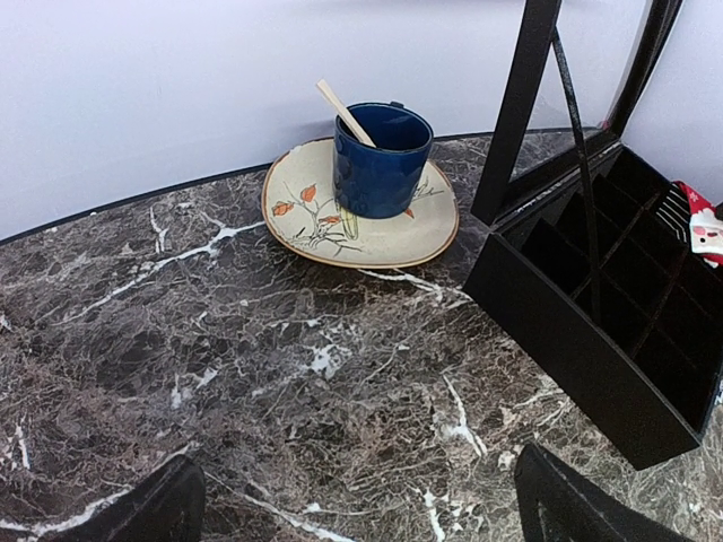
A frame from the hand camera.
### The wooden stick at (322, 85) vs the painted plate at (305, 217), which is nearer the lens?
wooden stick

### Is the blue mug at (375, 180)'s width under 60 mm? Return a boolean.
false

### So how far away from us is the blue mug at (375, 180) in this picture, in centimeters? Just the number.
33.3

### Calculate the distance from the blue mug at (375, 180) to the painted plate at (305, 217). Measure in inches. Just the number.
3.2

